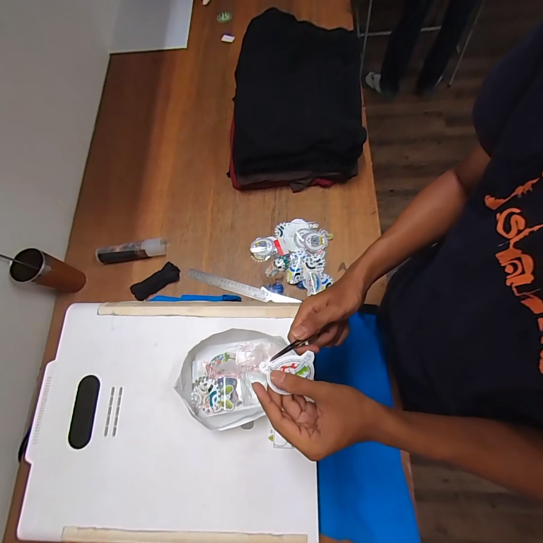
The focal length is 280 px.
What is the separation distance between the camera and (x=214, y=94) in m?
1.012

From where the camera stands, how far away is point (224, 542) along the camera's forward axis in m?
0.442

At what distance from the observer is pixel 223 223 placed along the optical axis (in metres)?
0.804

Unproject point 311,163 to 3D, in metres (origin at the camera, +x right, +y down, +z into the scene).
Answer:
(0.109, -0.287, 0.752)

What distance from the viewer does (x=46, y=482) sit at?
0.489 meters

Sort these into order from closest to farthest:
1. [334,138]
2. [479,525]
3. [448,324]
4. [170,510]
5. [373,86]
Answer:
[448,324], [170,510], [334,138], [479,525], [373,86]

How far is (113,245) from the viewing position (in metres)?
0.792

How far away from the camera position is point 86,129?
856 millimetres

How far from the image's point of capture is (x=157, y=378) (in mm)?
527

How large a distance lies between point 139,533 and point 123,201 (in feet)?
2.543

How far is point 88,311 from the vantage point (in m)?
0.577

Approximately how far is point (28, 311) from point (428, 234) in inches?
36.58

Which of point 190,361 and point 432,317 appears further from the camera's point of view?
point 190,361

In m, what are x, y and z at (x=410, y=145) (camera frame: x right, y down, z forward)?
(0.890, -0.802, 1.780)

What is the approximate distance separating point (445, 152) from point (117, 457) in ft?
6.857

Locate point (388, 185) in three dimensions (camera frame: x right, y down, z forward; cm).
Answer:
(70.6, -51.4, 167.9)

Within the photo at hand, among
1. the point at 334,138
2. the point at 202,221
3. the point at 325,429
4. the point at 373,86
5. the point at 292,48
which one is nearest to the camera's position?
the point at 325,429

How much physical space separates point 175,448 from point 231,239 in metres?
0.508

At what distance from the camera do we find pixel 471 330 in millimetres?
323

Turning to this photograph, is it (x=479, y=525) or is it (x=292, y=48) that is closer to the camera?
(x=292, y=48)

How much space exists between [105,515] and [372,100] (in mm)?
2319

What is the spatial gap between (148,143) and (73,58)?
24.5cm

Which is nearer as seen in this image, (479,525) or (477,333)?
(477,333)
